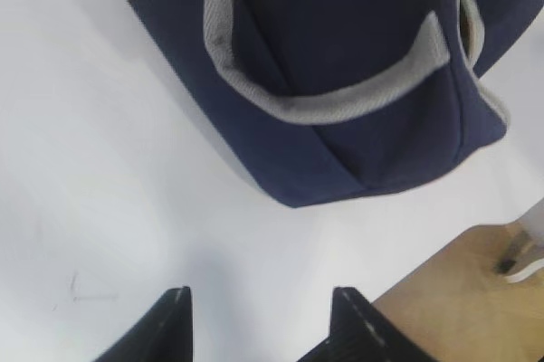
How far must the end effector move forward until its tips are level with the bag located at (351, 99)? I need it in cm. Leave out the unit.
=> 12.2
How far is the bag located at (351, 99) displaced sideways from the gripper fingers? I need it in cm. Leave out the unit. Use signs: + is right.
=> +4.4
